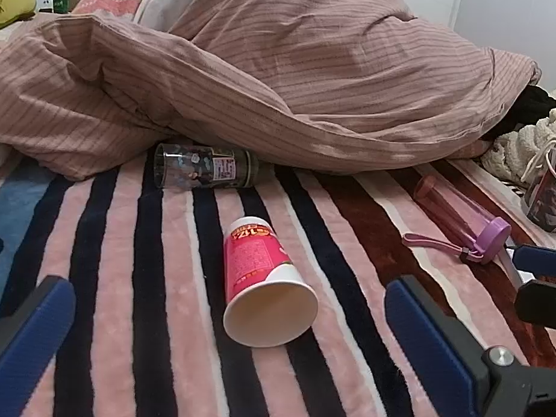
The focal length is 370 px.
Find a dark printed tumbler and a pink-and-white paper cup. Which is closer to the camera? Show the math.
Dark printed tumbler: at (208, 165), depth ≈ 51.5 cm
Pink-and-white paper cup: at (262, 281), depth ≈ 28.6 cm
Comparison: 28.6 < 51.5
Closer: pink-and-white paper cup
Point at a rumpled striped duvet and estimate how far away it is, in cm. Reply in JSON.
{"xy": [292, 50], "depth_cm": 57.4}
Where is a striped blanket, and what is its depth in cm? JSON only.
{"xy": [123, 395], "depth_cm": 24.3}
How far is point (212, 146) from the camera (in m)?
0.54
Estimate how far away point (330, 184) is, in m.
0.59
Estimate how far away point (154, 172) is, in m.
0.53
